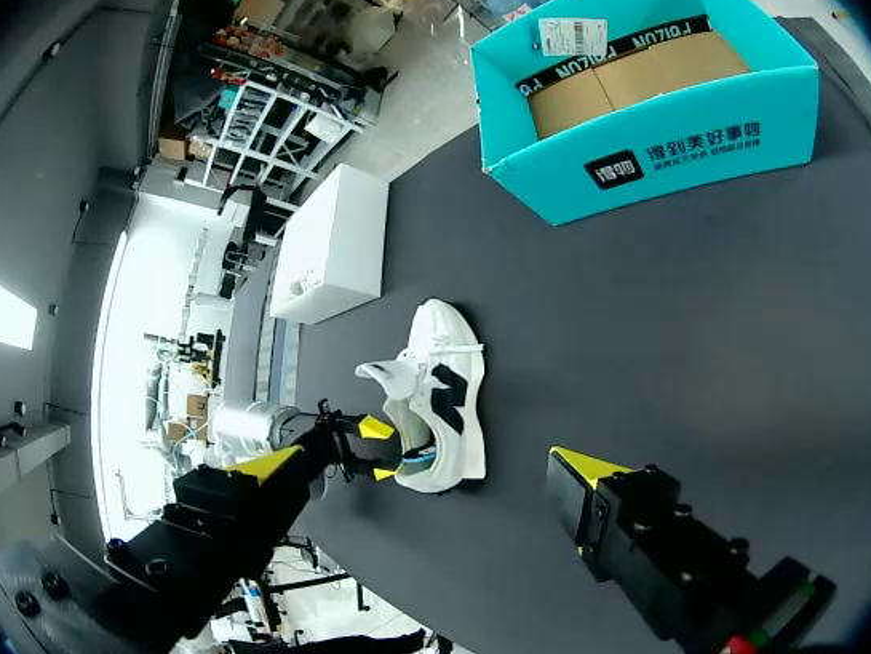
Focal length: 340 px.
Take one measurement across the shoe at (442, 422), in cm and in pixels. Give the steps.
Physical size ≈ 23.0 cm
Edge pixels: (410, 334), (463, 478)
Apparent size = √((463 − 410)² + (478 − 334)²) = 153 px
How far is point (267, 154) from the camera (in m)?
3.676
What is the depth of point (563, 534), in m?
0.340
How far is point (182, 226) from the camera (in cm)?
374.6
